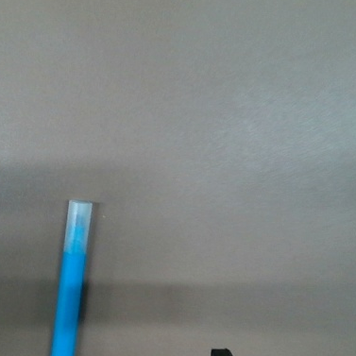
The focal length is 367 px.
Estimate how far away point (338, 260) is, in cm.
24.3
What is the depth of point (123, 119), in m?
0.235
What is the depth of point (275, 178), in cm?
23.7
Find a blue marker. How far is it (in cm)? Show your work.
Position in the image: (70, 297)
Edges: (58, 292), (82, 295)
Size in pixels = √((82 − 58)² + (295 − 292)²) = 24 px
Real size ≈ 1.6 cm
Depth = focal length × real size ÷ size in pixels = 367 × 1.6 ÷ 24 = 24.5 cm
